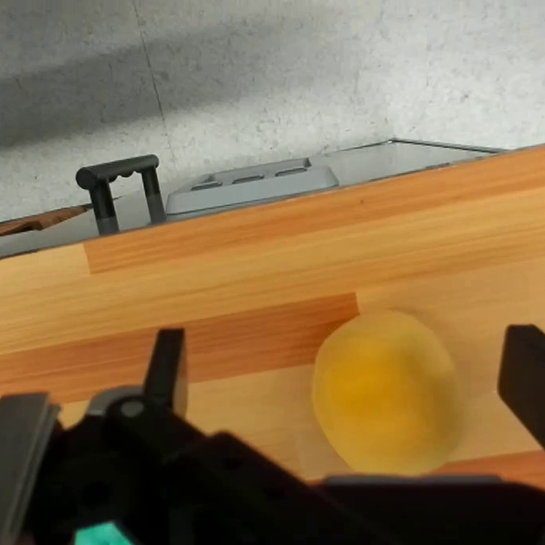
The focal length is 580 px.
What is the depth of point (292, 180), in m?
0.35
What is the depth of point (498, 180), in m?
0.24
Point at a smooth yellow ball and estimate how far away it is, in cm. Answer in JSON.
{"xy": [388, 407], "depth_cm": 22.8}
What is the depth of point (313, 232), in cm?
25.8
